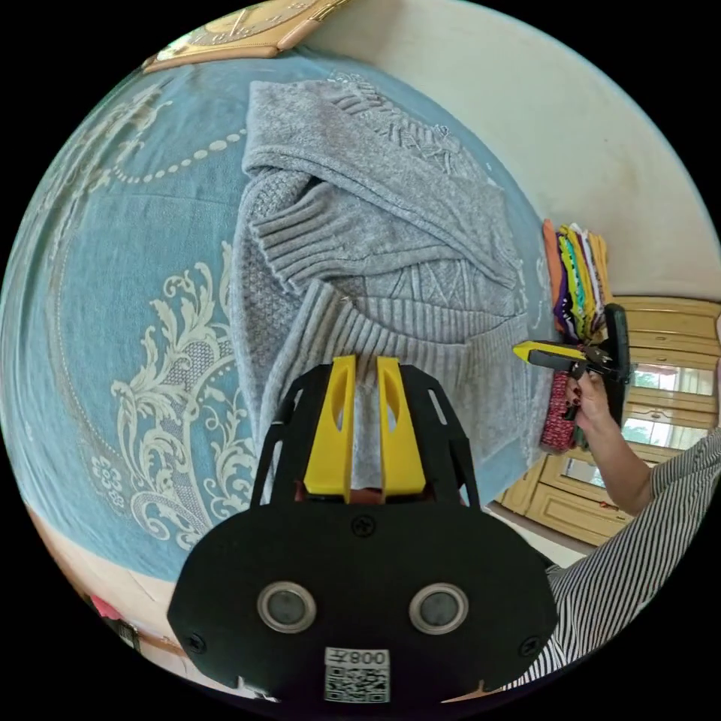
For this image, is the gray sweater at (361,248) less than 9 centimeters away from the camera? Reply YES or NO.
NO.
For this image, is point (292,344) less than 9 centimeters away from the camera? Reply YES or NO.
NO.
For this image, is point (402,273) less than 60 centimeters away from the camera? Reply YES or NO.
YES.
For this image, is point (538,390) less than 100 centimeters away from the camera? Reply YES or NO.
YES.
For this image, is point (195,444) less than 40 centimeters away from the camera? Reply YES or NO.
YES.
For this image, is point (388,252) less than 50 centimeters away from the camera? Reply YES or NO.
YES.
